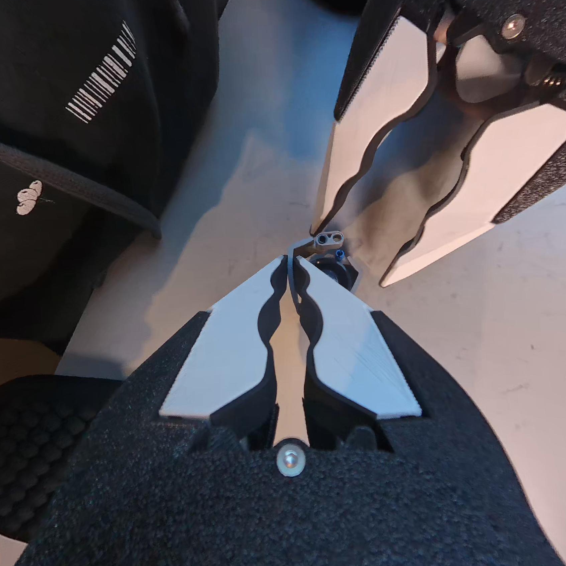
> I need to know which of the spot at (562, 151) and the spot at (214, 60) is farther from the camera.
the spot at (214, 60)
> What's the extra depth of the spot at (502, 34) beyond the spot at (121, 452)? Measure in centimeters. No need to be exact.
approx. 3cm
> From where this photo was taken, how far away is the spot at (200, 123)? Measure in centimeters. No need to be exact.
approx. 22cm
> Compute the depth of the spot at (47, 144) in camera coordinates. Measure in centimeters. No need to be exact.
approx. 13cm
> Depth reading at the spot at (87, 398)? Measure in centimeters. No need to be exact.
approx. 21cm
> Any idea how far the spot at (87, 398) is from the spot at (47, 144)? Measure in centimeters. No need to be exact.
approx. 18cm
